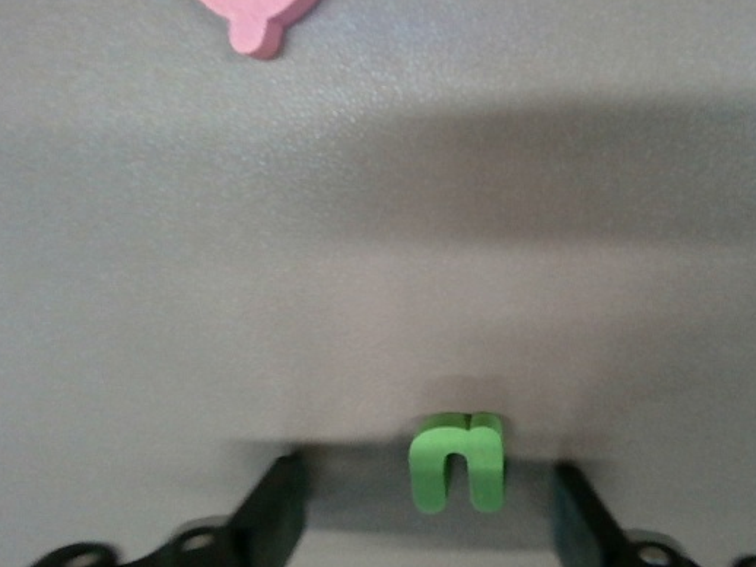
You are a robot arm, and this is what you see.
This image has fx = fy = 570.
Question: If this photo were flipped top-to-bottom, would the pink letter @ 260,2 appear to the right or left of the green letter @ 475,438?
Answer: Left

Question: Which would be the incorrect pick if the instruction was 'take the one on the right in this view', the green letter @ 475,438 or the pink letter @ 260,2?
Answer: The pink letter

